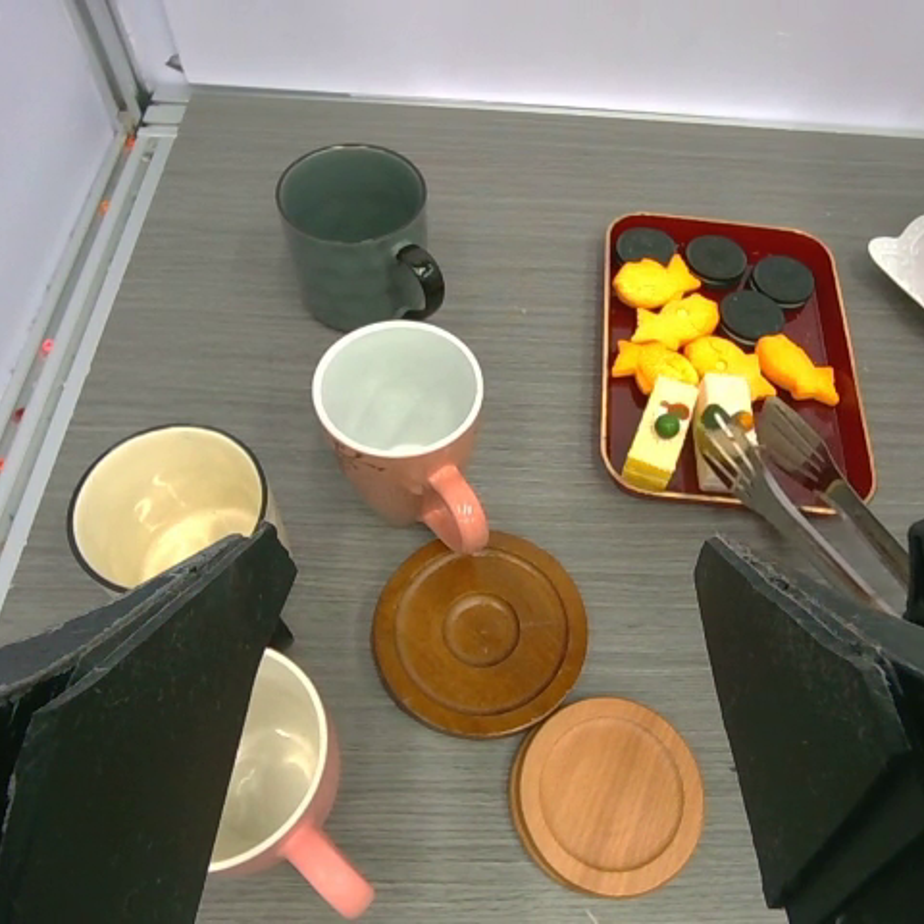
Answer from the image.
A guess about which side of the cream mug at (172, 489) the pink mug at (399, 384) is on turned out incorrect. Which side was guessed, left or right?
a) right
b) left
b
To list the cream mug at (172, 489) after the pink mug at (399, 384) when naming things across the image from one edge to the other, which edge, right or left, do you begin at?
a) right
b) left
a
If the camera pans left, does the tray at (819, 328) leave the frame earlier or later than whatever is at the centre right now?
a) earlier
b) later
a
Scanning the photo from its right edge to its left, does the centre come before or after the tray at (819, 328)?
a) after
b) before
a
